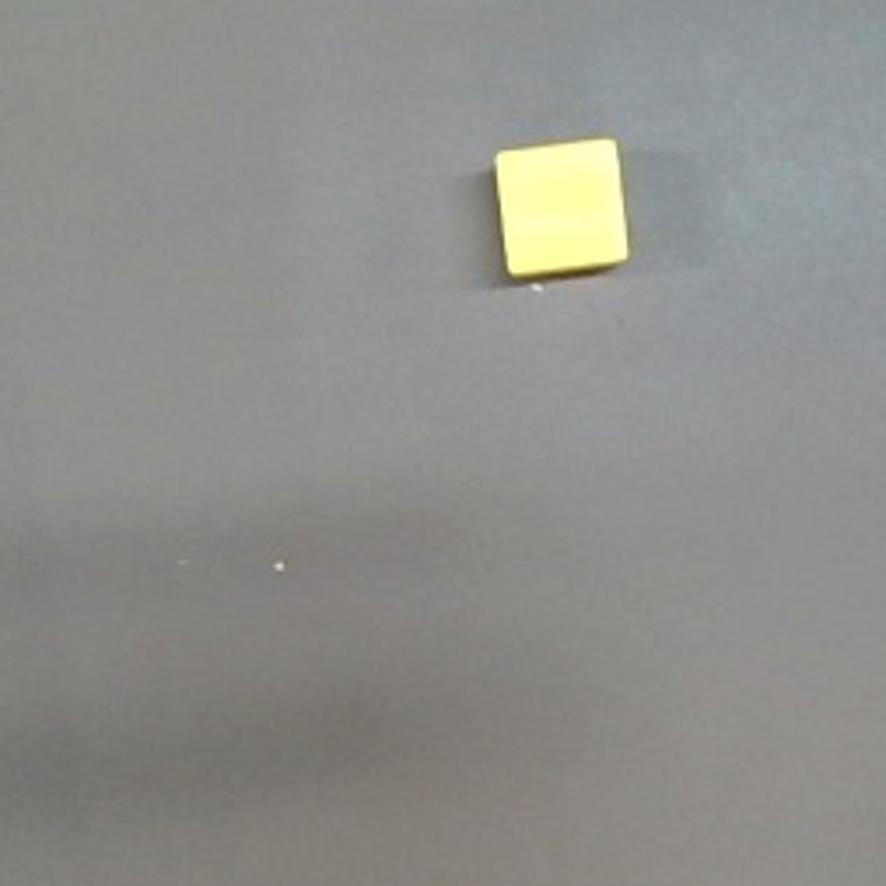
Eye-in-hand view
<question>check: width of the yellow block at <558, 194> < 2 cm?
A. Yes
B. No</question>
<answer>B</answer>
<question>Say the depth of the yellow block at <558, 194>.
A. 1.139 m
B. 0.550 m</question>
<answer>B</answer>
